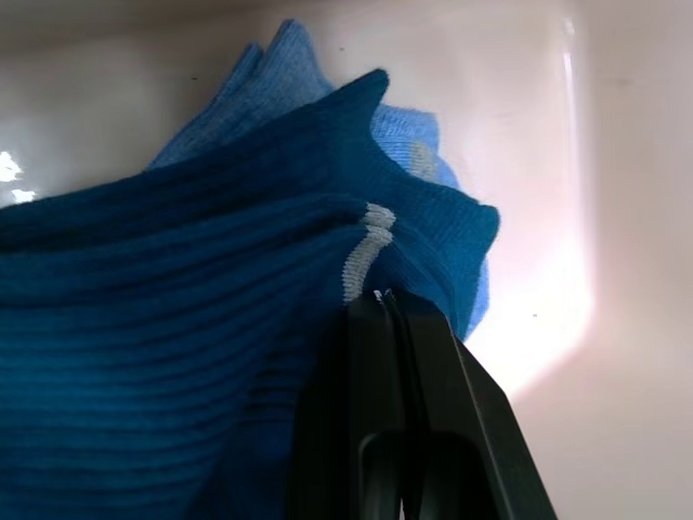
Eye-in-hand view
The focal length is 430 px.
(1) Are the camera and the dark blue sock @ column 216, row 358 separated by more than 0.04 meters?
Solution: yes
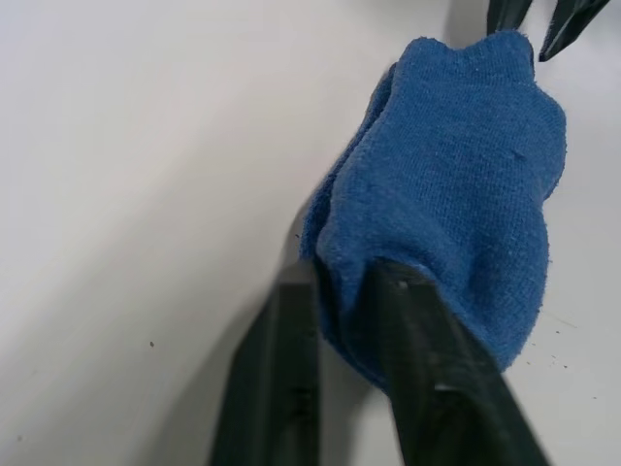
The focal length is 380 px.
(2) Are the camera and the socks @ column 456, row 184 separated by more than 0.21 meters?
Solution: no
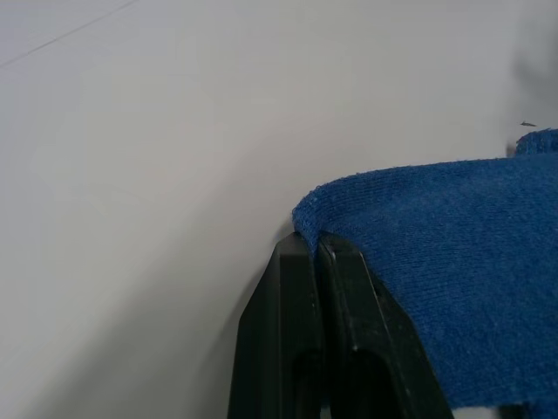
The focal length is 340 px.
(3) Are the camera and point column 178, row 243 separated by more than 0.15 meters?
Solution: no
